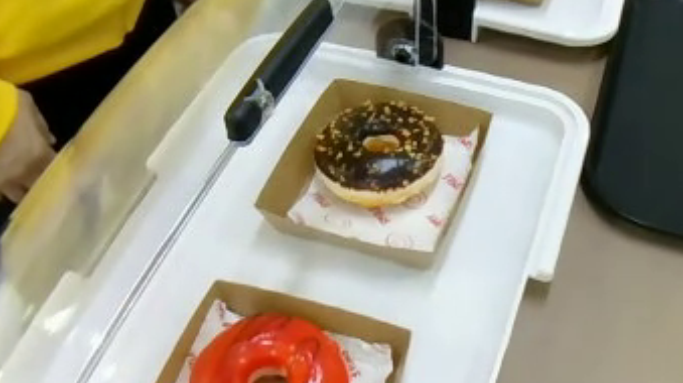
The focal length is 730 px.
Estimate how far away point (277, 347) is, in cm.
40.7
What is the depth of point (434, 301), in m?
0.473
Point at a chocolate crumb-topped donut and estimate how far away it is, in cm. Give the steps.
Position in the image: (377, 154)
Opposite edges: (315, 154), (440, 154)
Apparent span = 440 - 315 = 125 px
True span ≈ 8.9 cm
Distance = focal length · true span / apparent span = 730 · 8.9 / 125 = 52.0 cm
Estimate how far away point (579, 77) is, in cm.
62.2
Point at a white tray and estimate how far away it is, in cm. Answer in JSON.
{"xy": [579, 13], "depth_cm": 67.4}
